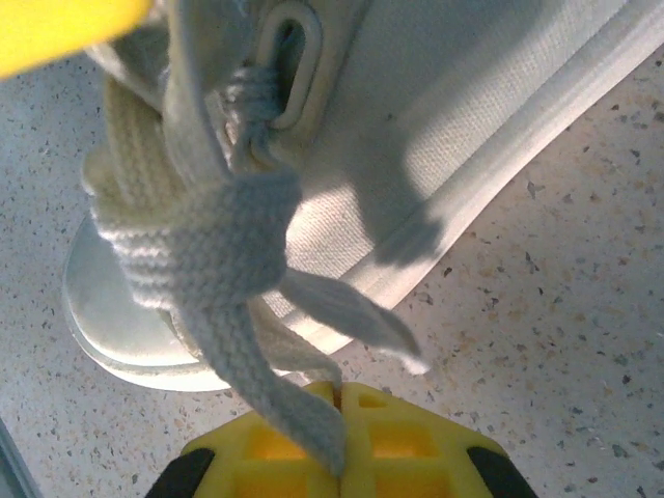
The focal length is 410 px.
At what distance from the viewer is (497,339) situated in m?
0.132

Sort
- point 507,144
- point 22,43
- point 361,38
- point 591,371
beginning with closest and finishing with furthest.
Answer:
point 22,43, point 361,38, point 507,144, point 591,371

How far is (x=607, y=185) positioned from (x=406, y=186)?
0.230 ft

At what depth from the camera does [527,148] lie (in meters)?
0.110

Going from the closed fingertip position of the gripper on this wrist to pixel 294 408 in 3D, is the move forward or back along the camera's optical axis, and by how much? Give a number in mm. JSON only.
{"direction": "back", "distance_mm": 32}

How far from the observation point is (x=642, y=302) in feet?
0.384

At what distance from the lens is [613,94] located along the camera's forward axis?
121 mm

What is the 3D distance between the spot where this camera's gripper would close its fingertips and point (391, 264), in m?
0.040

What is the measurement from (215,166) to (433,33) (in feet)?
0.157

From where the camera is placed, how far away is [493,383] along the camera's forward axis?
132 mm

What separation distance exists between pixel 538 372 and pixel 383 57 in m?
0.106

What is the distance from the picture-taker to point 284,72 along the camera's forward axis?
0.266 ft

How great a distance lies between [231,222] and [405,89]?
0.047m

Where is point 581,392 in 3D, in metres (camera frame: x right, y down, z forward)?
(0.075, 0.042, 0.122)

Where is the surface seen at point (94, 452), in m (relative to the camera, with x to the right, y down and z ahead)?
(-0.121, 0.102, 0.204)

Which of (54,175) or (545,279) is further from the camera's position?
(54,175)

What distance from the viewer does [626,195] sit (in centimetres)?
11.9

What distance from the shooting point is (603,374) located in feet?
0.394

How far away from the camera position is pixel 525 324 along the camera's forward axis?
129 millimetres

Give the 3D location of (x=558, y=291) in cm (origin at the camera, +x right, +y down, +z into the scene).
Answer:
(7.0, 1.2, 12.6)

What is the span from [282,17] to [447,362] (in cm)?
11.4

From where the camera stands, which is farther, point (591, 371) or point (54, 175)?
point (54, 175)

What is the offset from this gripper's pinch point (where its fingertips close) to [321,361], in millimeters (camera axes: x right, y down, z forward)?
(-4, -8, 6)

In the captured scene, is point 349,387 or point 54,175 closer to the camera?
point 349,387

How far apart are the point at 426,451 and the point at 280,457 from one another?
0.026 m

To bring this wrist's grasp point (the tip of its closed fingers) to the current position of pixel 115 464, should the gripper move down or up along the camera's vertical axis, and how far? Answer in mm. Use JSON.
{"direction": "down", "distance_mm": 70}

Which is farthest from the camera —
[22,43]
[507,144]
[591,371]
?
[591,371]
